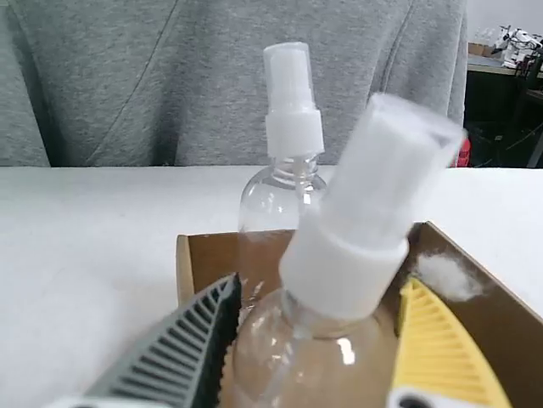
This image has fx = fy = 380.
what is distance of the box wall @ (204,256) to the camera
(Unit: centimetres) 20.5 cm
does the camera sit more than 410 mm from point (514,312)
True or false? false
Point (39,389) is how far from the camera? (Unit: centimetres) 17.2 cm
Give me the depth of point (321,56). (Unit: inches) 13.6 in
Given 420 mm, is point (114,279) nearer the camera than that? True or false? true
